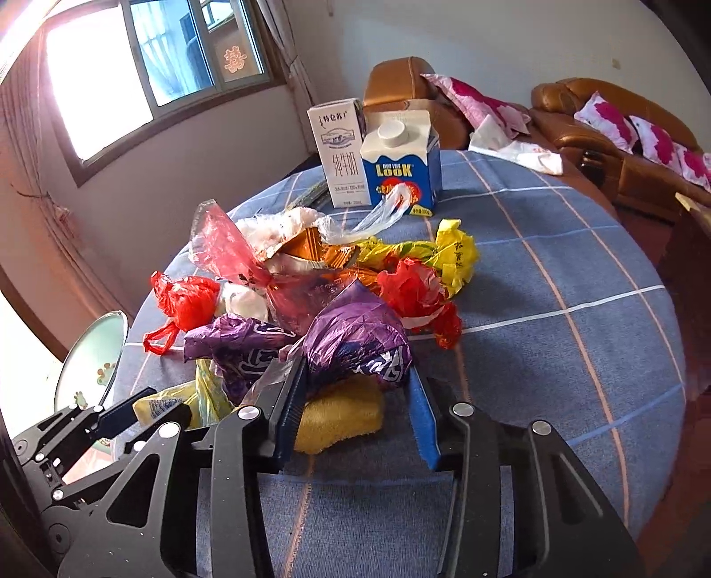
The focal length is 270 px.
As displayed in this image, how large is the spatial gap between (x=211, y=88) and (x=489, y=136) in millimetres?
1686

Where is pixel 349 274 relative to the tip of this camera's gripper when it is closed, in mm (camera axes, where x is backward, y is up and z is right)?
(-32, 47, -2)

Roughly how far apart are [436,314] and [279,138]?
7.325ft

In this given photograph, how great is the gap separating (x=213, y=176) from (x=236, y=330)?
1651 millimetres

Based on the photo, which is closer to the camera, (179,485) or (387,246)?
(179,485)

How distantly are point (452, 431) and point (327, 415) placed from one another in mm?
68

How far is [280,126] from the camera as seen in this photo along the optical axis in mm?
1886

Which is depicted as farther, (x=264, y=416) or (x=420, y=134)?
(x=420, y=134)

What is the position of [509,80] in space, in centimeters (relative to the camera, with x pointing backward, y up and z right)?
(-151.3, 179.2, 134.0)

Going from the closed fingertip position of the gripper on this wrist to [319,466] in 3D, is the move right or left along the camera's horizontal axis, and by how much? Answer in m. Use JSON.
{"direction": "left", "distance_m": 0.019}

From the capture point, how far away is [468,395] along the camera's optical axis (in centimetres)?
14.2

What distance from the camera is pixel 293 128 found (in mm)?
2032

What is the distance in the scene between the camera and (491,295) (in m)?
0.19

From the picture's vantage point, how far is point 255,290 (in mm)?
170

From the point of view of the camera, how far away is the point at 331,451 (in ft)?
0.45

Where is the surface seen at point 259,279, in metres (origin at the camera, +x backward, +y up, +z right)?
(-0.162, 0.008, -0.057)

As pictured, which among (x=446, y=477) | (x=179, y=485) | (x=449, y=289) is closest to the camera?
(x=179, y=485)

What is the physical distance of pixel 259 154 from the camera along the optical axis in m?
1.74

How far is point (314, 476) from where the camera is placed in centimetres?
12.6

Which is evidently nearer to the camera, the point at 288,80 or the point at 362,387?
the point at 362,387

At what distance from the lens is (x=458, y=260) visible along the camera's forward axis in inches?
7.13

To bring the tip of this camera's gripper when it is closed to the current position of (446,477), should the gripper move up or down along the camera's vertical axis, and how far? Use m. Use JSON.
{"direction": "down", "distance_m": 0.059}

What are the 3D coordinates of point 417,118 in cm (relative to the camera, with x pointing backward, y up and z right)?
(-23.7, 17.9, 6.8)

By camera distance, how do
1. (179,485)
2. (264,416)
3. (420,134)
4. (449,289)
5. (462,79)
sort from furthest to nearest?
(462,79)
(420,134)
(449,289)
(264,416)
(179,485)

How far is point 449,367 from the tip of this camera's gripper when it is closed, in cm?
6.8

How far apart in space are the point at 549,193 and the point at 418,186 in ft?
0.57

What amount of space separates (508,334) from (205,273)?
31.1cm
